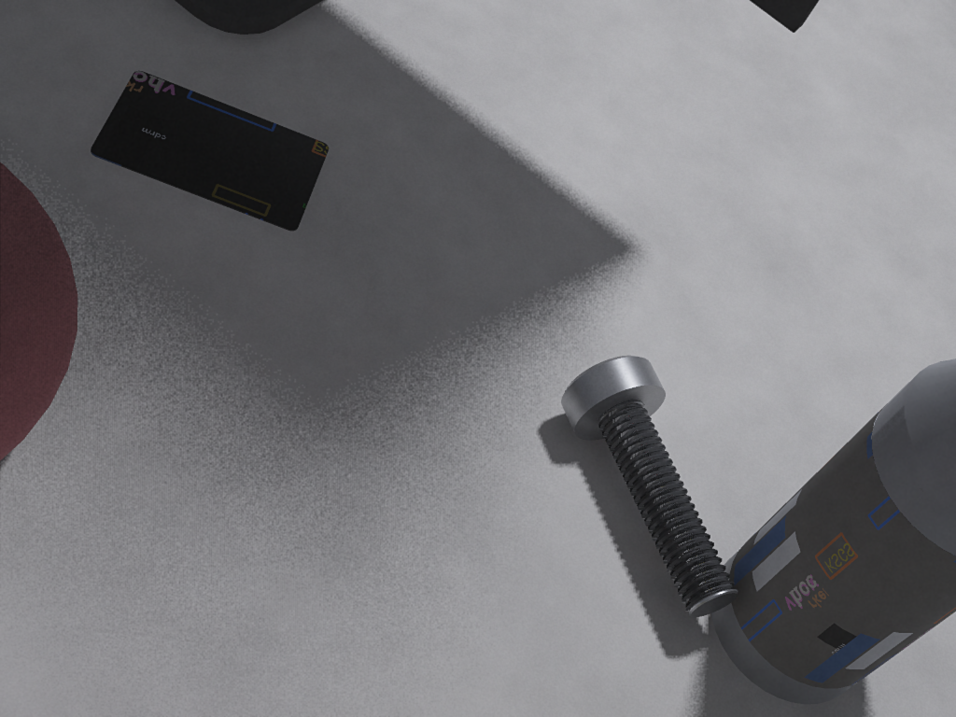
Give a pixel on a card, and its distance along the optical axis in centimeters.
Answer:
[212, 150], 55.4 centimeters

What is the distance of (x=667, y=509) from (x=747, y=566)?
0.04m

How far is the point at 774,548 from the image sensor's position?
469 mm

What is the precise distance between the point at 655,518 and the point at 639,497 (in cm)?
1.3

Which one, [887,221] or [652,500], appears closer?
[652,500]

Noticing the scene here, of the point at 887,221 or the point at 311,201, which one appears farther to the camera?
the point at 887,221

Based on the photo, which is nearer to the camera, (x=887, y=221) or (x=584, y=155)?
(x=584, y=155)

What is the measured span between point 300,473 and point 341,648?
0.218 feet

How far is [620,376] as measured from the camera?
0.51 metres

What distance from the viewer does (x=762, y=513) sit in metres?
0.54

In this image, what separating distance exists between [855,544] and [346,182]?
0.852 ft

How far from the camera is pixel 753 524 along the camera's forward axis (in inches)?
21.09

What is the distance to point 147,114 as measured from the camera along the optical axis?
1.816 ft

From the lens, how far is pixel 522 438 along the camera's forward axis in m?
0.52

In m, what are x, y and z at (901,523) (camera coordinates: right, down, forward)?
(0.128, 0.050, 0.413)

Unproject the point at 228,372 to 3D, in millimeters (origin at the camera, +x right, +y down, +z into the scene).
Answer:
(-91, 5, 495)

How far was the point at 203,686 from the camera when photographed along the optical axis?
0.42 metres

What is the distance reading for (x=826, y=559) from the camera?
44.2cm
